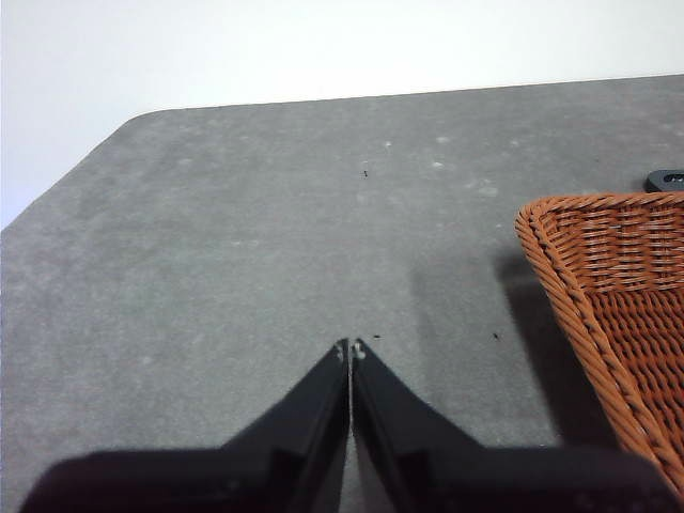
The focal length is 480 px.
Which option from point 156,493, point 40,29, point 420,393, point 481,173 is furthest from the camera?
point 40,29

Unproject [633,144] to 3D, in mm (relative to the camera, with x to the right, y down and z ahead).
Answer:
(305, -121, 526)

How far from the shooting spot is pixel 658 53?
71.0 cm

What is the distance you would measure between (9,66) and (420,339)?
2.448 feet

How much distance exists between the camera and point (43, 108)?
736 mm

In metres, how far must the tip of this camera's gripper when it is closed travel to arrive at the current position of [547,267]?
0.158

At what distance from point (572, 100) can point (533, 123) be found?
107mm

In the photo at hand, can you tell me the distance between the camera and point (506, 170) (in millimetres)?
494

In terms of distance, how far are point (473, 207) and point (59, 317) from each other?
13.38 inches

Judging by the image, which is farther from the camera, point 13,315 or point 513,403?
point 13,315

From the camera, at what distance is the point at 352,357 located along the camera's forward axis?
0.387ft

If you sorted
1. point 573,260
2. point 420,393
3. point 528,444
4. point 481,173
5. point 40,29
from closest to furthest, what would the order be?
point 528,444 → point 420,393 → point 573,260 → point 481,173 → point 40,29

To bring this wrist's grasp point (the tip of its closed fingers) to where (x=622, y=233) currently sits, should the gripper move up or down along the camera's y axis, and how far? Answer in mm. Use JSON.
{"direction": "up", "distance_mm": 42}

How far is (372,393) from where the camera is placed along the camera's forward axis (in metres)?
0.097

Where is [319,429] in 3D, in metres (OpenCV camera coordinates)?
(-0.005, 0.030, 0.084)

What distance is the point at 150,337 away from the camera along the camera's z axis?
1.052 feet

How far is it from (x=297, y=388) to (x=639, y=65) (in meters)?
0.820

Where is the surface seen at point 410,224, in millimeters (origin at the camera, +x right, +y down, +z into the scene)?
(52, -28, 419)

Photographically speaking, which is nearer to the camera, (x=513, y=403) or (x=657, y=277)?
(x=513, y=403)

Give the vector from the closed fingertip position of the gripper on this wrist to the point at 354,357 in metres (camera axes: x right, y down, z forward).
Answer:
(0.001, -0.003, -0.015)

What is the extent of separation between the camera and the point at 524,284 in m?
0.340

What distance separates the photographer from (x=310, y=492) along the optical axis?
0.077 m

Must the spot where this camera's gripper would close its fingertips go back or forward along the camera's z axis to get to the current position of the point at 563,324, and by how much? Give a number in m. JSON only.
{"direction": "forward", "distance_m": 0.098}

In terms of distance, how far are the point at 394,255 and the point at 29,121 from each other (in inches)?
26.45

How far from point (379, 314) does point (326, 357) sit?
0.208 m

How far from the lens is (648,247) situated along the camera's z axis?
0.993 ft

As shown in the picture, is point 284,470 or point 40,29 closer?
point 284,470
